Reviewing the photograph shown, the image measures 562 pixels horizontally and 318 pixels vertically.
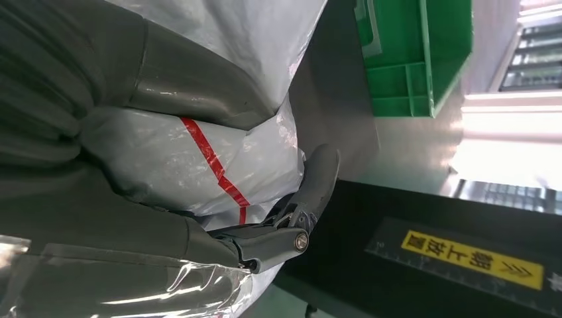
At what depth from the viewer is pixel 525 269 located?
207 millimetres

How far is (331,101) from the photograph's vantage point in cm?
38.1

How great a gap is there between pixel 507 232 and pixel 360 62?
28.7 centimetres

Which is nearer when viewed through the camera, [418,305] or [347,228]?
[418,305]

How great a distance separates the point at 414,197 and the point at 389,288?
0.372ft

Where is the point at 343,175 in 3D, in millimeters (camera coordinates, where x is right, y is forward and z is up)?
(93, 418, -19)

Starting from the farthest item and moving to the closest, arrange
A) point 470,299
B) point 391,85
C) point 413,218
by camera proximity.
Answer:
1. point 391,85
2. point 413,218
3. point 470,299

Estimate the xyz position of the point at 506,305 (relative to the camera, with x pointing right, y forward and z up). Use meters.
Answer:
(0.155, 0.194, -0.098)

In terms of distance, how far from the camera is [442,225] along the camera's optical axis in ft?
0.87

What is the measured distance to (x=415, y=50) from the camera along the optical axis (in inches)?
15.40

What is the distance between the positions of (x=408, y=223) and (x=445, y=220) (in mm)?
32

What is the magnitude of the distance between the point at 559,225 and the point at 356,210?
0.547ft

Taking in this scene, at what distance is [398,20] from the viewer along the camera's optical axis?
15.33 inches

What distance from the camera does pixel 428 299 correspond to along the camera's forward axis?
0.22 meters

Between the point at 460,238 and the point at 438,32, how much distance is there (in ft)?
1.71

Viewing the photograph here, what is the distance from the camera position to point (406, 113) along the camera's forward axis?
438 millimetres

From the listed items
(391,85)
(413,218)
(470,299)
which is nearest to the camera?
(470,299)

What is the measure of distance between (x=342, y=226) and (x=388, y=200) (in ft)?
0.20

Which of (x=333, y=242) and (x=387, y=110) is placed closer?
(x=333, y=242)

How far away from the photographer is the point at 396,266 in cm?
24.7

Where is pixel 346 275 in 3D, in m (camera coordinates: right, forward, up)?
(0.060, 0.257, -0.102)

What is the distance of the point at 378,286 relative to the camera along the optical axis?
239 millimetres

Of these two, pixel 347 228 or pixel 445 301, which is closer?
pixel 445 301
